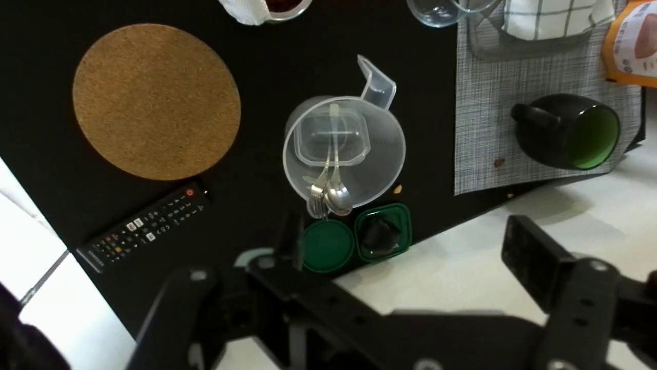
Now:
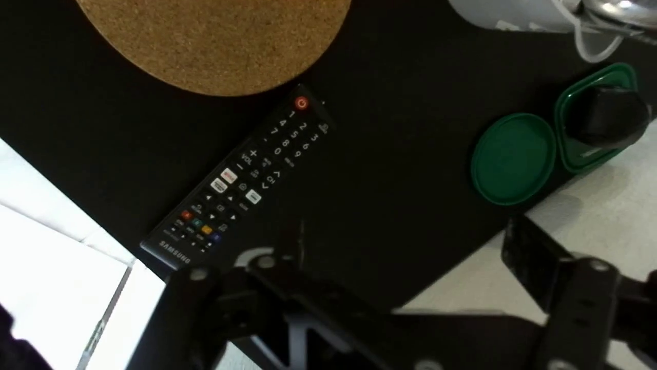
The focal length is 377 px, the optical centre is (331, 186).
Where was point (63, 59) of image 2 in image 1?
[60, 143]
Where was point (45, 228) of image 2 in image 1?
[6, 199]
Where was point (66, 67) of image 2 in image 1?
[60, 148]
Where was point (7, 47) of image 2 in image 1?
[31, 132]
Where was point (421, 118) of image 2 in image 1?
[268, 211]
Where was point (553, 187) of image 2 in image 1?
[352, 267]
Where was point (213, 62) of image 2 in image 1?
[144, 161]
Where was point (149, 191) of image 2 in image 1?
[90, 220]
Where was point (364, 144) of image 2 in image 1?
[229, 219]
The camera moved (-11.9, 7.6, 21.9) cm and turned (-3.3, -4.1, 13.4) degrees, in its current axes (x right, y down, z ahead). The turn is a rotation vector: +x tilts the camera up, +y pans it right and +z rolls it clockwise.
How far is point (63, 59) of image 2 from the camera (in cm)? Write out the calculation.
Same point in image 1: (60, 143)
Lens distortion: small
With the camera's turn undone = (60, 143) rotated by (3.3, 4.1, -13.4) degrees = (93, 182)
Shift in y = 182 - 59 = 123 px
Pixels from centre = 182 - 186 = -4 px
Depth = (focal length · move down - pixels from centre · move ahead) / shift = (377 · 7.6 - (-4) · 21.9) / 123 = (2865.2 - (-87.6)) / 123 = 2952.8 / 123 = 24.0 cm
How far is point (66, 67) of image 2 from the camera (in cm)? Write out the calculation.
Same point in image 1: (60, 148)
Lens distortion: small
With the camera's turn undone = (60, 148) rotated by (3.3, 4.1, -13.4) degrees = (94, 187)
Shift in y = 187 - 67 = 120 px
Pixels from centre = 187 - 186 = 1 px
Depth = (focal length · move down - pixels from centre · move ahead) / shift = (377 · 7.6 - 1 · 21.9) / 120 = (2865.2 - 21.9) / 120 = 2843.3 / 120 = 23.7 cm
